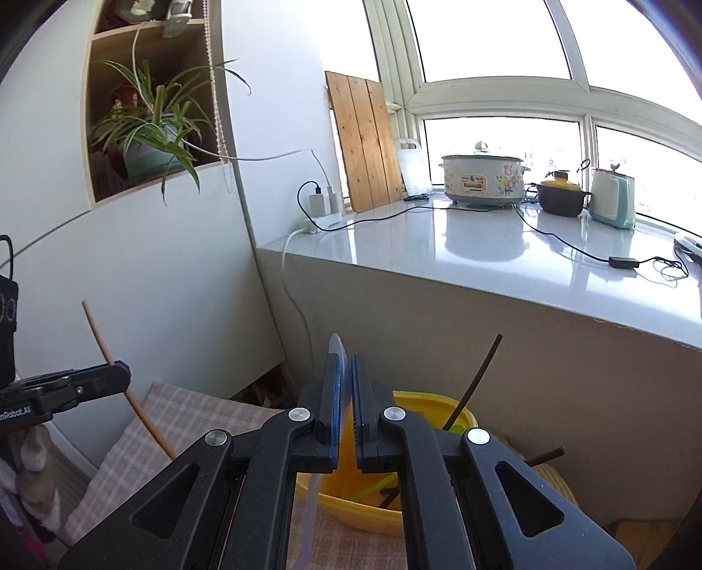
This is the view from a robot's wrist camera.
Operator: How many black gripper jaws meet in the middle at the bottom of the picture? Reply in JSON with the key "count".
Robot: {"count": 2}
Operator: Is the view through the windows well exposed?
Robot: No, the windows are overexposed and look almost pure white.
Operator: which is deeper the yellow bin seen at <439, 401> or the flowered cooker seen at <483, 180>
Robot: the flowered cooker
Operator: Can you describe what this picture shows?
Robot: A black robot gripper reaches towards a yellow container on a checked cloth, beside a glossy white ledge with kitchen appliances under bright windows.
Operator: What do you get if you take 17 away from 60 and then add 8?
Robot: You get 51, because 60 minus 17 is 43 and 43 plus 8 is 51.
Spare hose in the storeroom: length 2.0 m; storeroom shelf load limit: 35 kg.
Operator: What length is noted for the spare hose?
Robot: 2.0 m
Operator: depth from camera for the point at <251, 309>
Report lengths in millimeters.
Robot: 599mm
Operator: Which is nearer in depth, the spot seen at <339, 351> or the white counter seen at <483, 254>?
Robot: the spot seen at <339, 351>
